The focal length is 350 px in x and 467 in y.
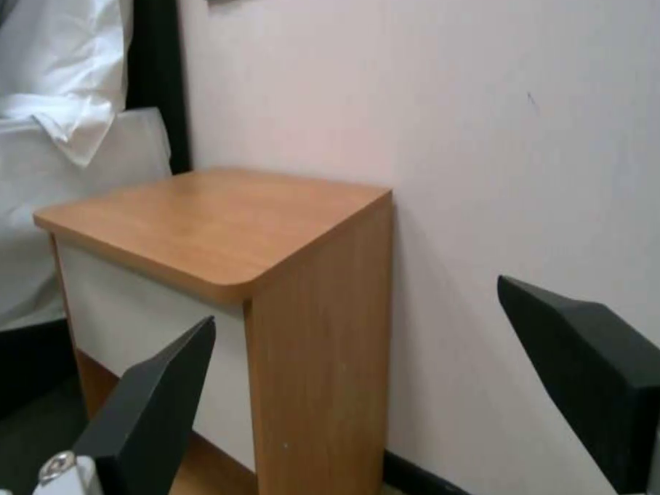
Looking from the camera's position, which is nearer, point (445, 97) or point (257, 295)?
point (257, 295)

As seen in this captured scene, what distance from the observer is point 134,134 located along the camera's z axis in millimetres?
677

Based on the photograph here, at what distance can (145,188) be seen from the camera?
594 millimetres

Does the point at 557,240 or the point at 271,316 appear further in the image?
the point at 557,240

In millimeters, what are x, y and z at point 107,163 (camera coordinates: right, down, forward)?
(-396, -113, 627)

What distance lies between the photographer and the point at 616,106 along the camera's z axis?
1.302 ft

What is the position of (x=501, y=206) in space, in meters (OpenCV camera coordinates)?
(0.239, -0.042, 0.485)

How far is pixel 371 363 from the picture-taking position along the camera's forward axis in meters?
0.562

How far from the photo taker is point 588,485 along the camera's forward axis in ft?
1.645

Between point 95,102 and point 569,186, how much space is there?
0.754 meters

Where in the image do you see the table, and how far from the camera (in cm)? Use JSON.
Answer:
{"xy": [216, 229], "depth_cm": 41.3}

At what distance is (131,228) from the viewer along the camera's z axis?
1.359 feet

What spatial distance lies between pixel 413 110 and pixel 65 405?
2.288ft

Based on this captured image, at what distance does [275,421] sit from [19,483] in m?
0.522

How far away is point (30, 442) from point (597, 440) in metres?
0.776

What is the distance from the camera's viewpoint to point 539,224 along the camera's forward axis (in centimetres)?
46.4

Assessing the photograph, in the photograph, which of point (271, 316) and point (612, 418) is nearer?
point (612, 418)

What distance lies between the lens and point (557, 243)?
458 millimetres
